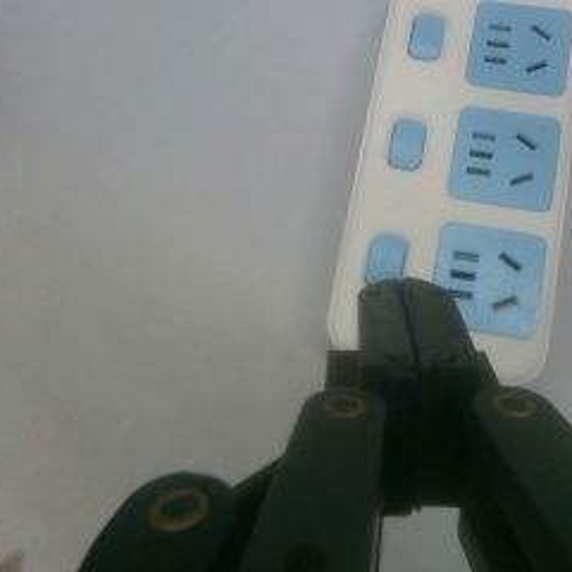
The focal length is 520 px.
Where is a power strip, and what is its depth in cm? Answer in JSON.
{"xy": [470, 179], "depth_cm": 17.3}
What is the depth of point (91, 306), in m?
0.203
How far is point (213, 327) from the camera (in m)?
0.198
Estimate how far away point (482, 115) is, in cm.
17.7
